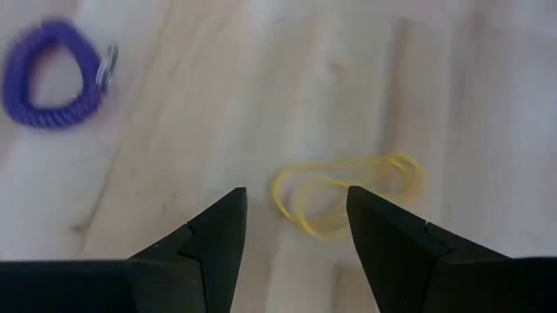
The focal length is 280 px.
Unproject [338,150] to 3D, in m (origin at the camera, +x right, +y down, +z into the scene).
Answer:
(0.034, -0.003, 0.157)

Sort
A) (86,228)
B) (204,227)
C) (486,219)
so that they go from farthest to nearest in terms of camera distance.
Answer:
(486,219), (86,228), (204,227)

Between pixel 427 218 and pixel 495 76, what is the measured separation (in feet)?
0.355

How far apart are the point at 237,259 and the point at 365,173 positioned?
0.095 metres

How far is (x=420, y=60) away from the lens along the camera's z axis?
0.178 metres

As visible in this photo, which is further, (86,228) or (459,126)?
(459,126)

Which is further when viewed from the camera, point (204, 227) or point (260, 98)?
point (260, 98)

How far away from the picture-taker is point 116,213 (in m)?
0.136

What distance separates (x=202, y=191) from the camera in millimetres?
143

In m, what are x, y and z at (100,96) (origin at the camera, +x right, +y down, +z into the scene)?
(-0.086, -0.029, 0.136)

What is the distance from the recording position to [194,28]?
162mm

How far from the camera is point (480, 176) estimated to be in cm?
16.5

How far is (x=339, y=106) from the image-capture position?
0.163 metres

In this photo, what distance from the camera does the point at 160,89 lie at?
0.152 meters

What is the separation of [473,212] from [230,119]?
0.480ft

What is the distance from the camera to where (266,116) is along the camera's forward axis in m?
0.156

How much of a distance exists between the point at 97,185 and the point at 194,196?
47 millimetres

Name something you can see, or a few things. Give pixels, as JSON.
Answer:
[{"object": "yellowish rubber band", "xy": [343, 196]}]
